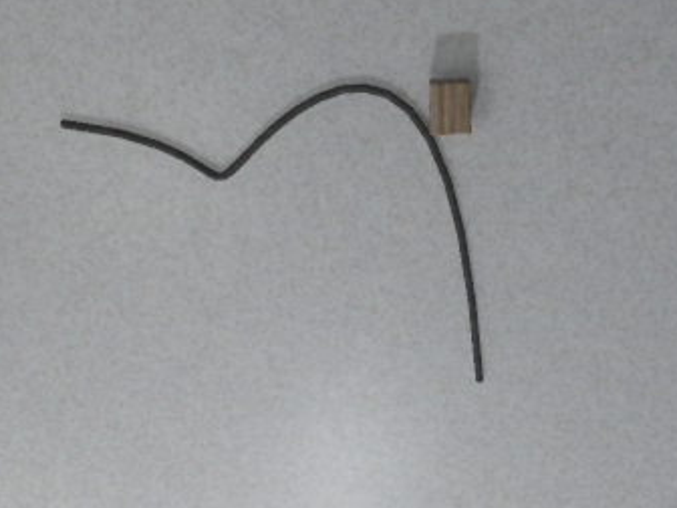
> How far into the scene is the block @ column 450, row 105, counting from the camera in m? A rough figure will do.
Roughly 0.38 meters.
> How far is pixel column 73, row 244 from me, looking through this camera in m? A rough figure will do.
Roughly 0.44 meters.
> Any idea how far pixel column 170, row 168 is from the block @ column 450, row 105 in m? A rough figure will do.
Roughly 0.16 meters.
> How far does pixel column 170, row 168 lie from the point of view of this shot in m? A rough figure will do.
Roughly 0.42 meters.
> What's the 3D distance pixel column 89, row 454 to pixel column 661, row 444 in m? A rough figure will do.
Roughly 0.36 meters.
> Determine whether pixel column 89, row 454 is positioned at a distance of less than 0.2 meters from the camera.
No.
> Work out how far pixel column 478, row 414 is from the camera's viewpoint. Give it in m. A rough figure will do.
Roughly 0.46 meters.
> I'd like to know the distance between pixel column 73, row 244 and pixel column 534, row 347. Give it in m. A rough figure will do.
Roughly 0.27 meters.
